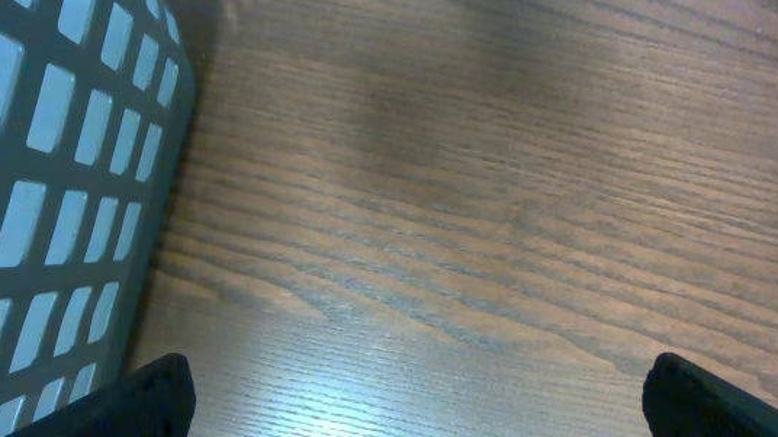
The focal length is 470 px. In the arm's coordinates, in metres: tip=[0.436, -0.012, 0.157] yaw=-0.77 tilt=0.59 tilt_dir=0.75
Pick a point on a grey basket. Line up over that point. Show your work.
Grey basket: at (73, 79)
Spot straight below the gripper: (404, 314)
Error right in the image ≈ -0.108 m
Error up in the image ≈ 0.082 m
Image right, in the arm's axes = (cos(yaw), sin(yaw)) = (cos(-0.77), sin(-0.77)) = (0.718, -0.696)
Image up, in the arm's axes = (-sin(yaw), cos(yaw)) = (0.696, 0.718)
Move = error right * image right + error up * image up = -0.108 * (0.718, -0.696) + 0.082 * (0.696, 0.718) = (-0.020, 0.134) m
Target = tip + move = (0.436, -0.012) + (-0.020, 0.134) = (0.416, 0.122) m
Distance to move = sqrt((-0.020)^2 + 0.134^2) = 0.135 m
Lined up to begin with (within 0.02 m)? 0.135 >= 0.02, so no
